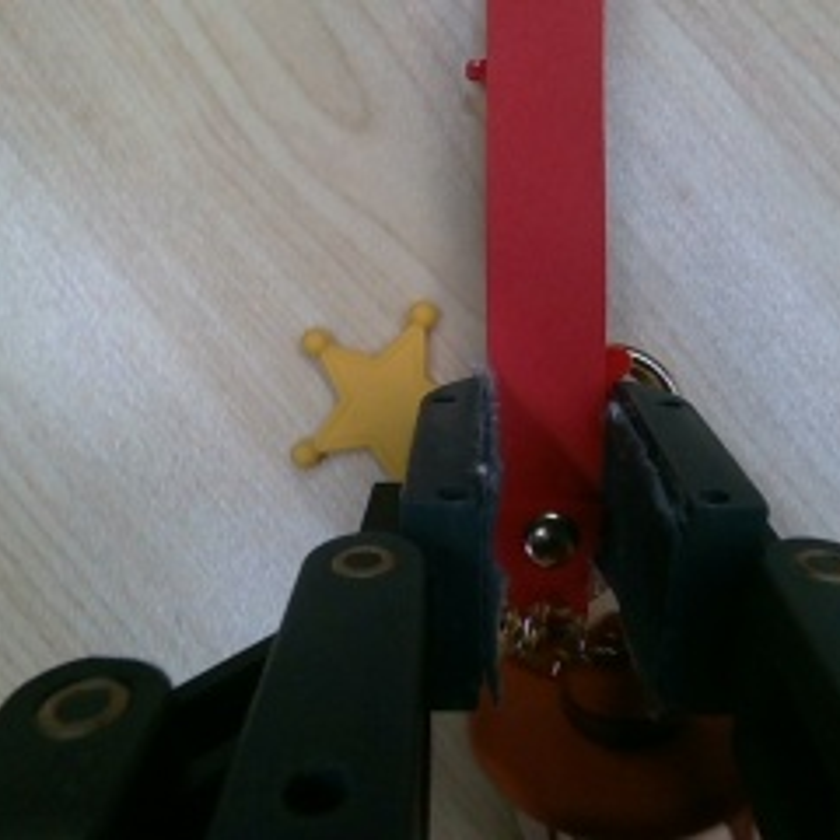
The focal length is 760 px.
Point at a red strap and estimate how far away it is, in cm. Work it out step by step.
Location: (551, 148)
Endpoints: (488, 304), (603, 304)
Span in pixels = 603 - 488 = 115 px
Actual span ≈ 1.4 cm
Distance from the camera = focal length · actual span / span in pixels = 760 · 1.4 / 115 = 9.3 cm
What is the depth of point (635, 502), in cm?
8.6
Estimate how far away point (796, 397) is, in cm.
11.7
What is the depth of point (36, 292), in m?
0.113
